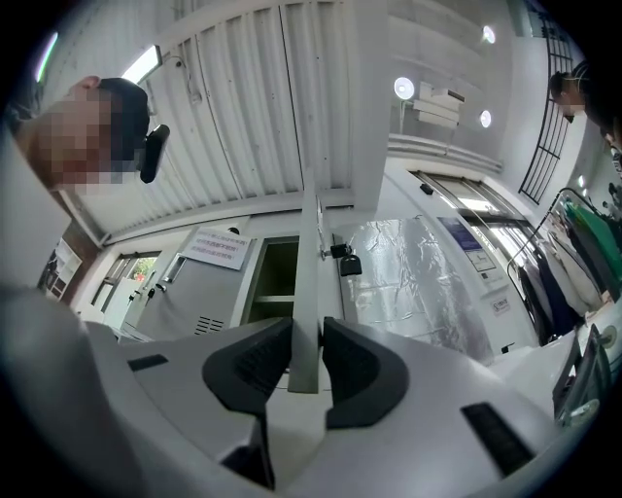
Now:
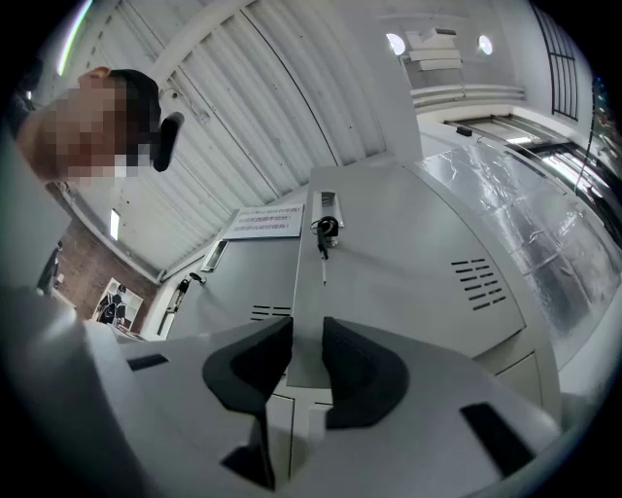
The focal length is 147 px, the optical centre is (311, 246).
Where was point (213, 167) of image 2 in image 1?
[187, 149]
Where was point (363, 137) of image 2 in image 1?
[334, 170]
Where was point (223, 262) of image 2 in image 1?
[180, 276]
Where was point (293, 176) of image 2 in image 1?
[261, 184]
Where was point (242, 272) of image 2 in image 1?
[194, 289]
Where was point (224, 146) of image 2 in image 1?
[204, 133]
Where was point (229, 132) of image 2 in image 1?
[214, 122]
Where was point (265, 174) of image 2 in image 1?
[235, 173]
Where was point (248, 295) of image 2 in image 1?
[198, 307]
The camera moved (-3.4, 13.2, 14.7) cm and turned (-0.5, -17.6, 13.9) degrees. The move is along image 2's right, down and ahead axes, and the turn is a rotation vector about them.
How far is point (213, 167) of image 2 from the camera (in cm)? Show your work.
Same point in image 1: (187, 149)
Lens distortion: too large to triangulate
Estimated depth ≈ 133.1 cm
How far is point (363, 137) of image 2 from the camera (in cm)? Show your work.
Same point in image 1: (334, 170)
Lens distortion: too large to triangulate
Estimated depth ≈ 113.9 cm
